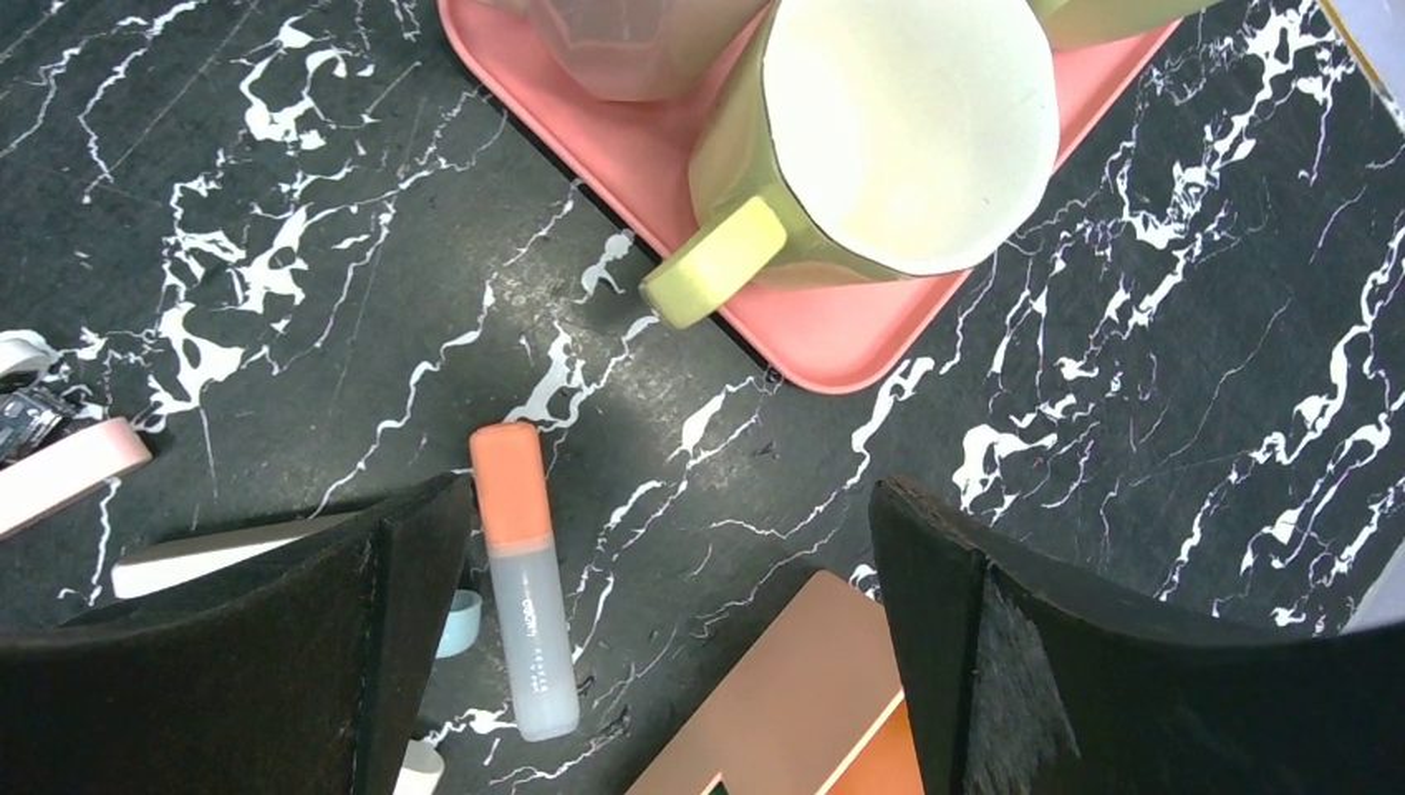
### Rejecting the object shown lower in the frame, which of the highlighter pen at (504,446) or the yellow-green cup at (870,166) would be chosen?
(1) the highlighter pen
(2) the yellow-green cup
(2) the yellow-green cup

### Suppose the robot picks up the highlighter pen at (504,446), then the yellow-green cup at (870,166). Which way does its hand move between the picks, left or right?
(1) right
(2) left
(1) right

